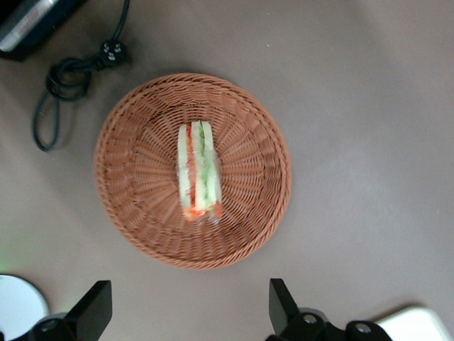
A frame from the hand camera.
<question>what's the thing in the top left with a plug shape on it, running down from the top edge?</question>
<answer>a black power cable</answer>
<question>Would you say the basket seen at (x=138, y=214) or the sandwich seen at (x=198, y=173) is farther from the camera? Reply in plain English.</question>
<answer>The basket, it's more distant.</answer>
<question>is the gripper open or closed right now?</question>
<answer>open</answer>
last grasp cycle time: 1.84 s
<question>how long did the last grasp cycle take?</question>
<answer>The last grasp cycle took 1.84 s.</answer>
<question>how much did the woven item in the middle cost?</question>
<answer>Can't tell its price from a photo.</answer>
